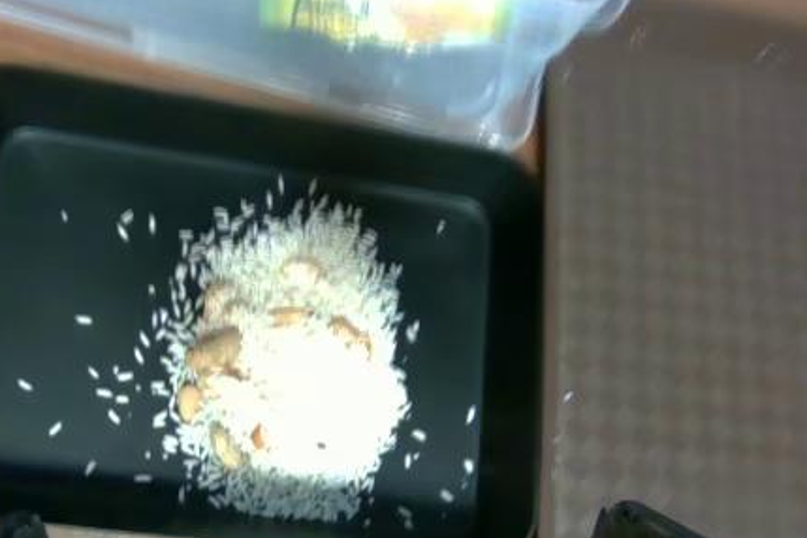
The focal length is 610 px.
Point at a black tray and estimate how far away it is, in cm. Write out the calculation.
Location: (53, 143)
Opposite edges: (181, 535), (228, 106)
Apparent size = √((228 - 181)² + (535 - 106)²) = 432 px
True size ≈ 20.2 cm
Depth = focal length × true size / apparent size = 610 × 20.2 / 432 = 28.5 cm
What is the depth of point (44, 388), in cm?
27.1
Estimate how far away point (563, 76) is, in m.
0.347
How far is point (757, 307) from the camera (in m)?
0.332
